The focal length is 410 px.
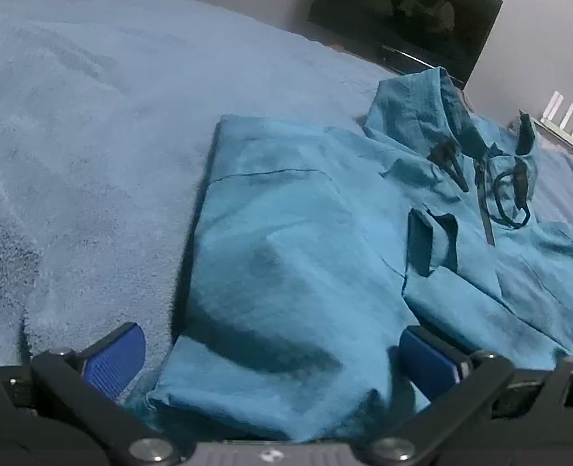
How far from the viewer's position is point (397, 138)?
1.631 ft

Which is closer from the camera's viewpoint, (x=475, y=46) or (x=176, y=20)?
(x=176, y=20)

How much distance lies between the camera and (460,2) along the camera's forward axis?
1.435 meters

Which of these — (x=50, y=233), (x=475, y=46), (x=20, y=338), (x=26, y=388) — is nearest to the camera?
(x=26, y=388)

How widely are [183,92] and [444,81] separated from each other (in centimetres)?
33.2

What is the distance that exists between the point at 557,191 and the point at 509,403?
812mm

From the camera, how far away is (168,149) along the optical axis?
0.319 meters

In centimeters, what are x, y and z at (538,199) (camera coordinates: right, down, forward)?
(44.4, -5.8, 62.8)

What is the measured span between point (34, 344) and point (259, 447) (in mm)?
137

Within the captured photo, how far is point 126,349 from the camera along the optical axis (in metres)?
0.124

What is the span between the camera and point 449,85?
49.2cm

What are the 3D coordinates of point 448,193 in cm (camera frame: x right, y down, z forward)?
(17.2, -4.1, 41.5)

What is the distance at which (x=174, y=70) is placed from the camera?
18.89 inches

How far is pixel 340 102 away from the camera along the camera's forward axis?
60.9 cm

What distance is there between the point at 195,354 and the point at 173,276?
0.068 meters

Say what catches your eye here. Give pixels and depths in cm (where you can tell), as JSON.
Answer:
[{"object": "teal hooded jacket", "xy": [316, 248]}, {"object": "dark screen", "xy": [404, 5], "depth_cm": 151.1}, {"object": "blue fleece blanket", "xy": [39, 137]}, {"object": "white router", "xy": [562, 132], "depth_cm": 161.8}]

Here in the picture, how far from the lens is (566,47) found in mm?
1469

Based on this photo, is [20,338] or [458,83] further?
[458,83]
